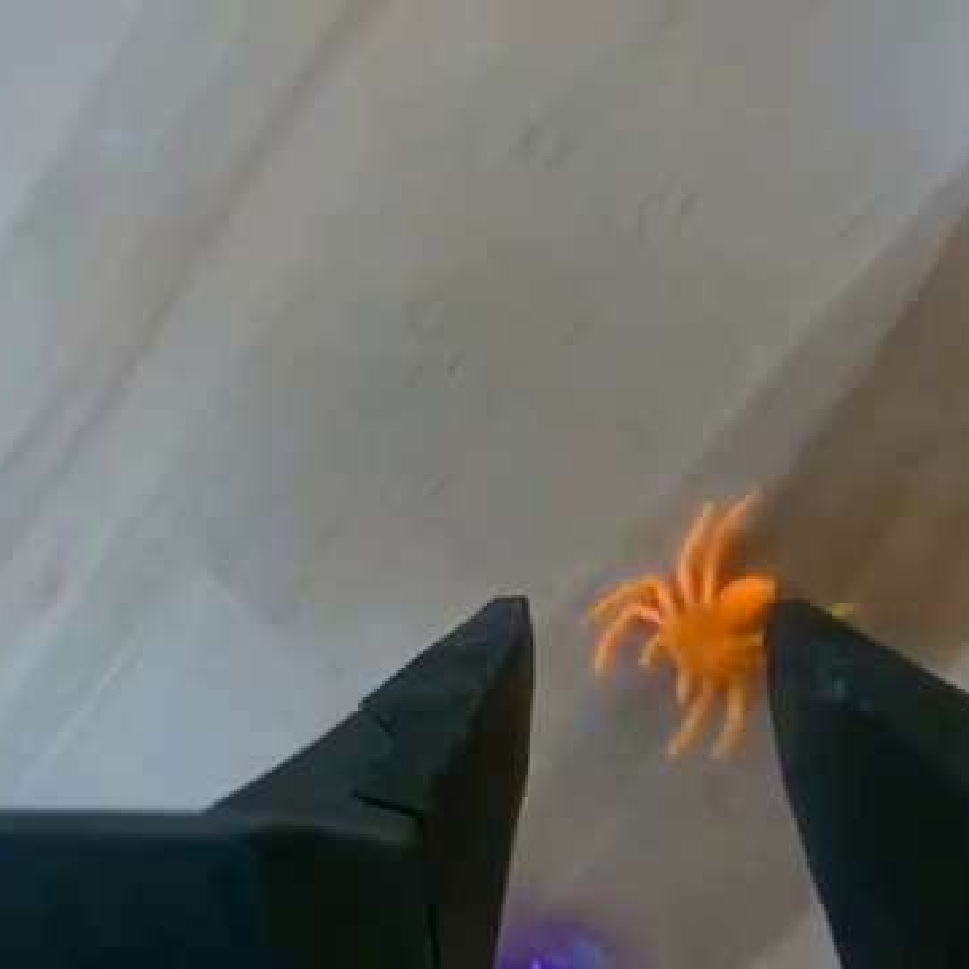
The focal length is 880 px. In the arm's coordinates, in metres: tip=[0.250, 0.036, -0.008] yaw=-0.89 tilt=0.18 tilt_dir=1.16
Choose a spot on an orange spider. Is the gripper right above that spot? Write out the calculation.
Orange spider: at (695, 625)
Going straight down, the gripper lands at: (659, 623)
Gap right in the picture ≈ 0.004 m
Gap up in the picture ≈ 0.000 m
Picture right, in the arm's axes = (cos(yaw), sin(yaw)) = (cos(-0.89), sin(-0.89)) = (0.629, -0.777)
Picture up, in the arm's axes = (-sin(yaw), cos(yaw)) = (0.777, 0.629)
Move = gap right × picture right + gap up × picture up = 0.004 × (0.629, -0.777) + 0.000 × (0.777, 0.629) = (0.003, -0.003) m
Goal = tip + move = (0.250, 0.036) + (0.003, -0.003) = (0.253, 0.033) m
Length of the move = √(0.003² + (-0.003)²) = 0.004 m
Lined up (within 0.02 m)? 0.004 < 0.02, so yes
